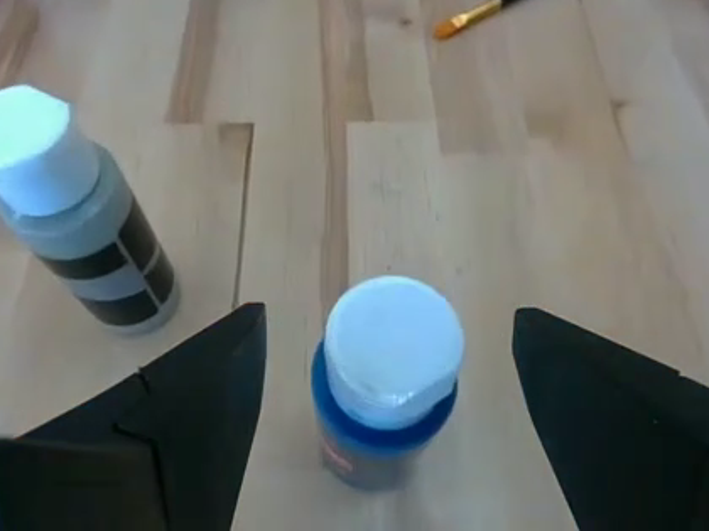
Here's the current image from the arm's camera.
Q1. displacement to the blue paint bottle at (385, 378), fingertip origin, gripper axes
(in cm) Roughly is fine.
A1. left 0cm / down 0cm / back 1cm

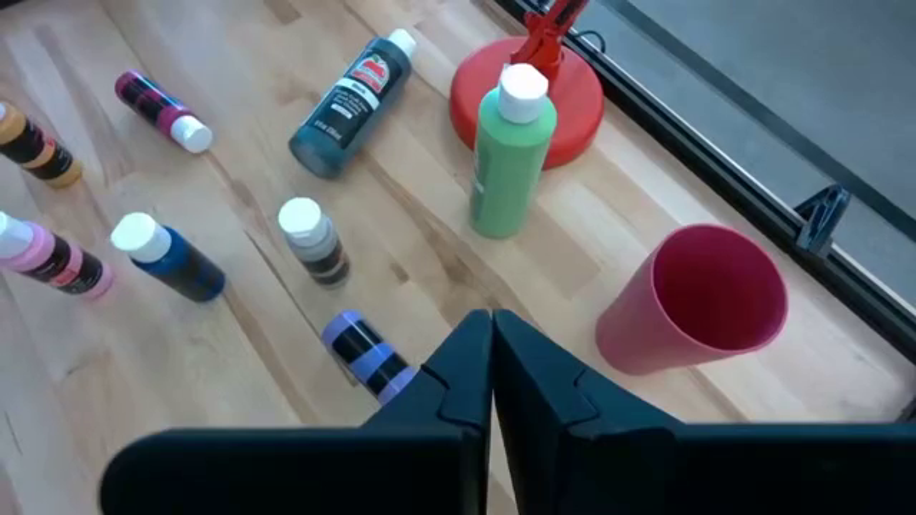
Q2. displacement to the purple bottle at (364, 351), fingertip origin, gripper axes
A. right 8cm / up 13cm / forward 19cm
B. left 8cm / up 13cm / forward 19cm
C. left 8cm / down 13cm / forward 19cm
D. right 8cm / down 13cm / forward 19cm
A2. C. left 8cm / down 13cm / forward 19cm

